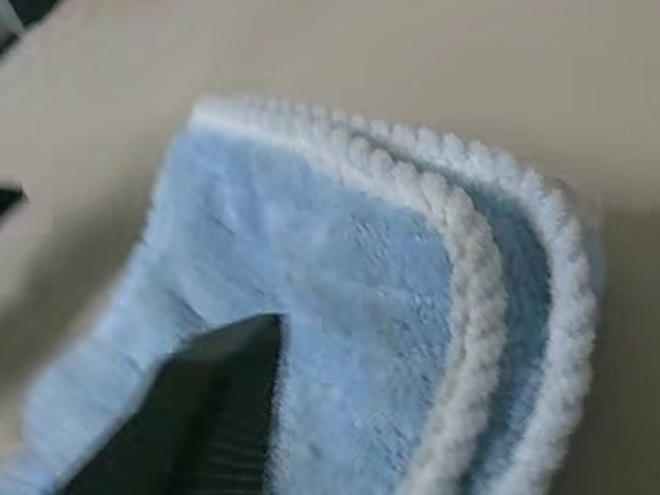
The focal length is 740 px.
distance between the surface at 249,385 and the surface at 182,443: 1.5 centimeters.
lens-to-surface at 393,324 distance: 15.0 centimeters.
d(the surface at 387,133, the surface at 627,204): 5.7 centimeters.
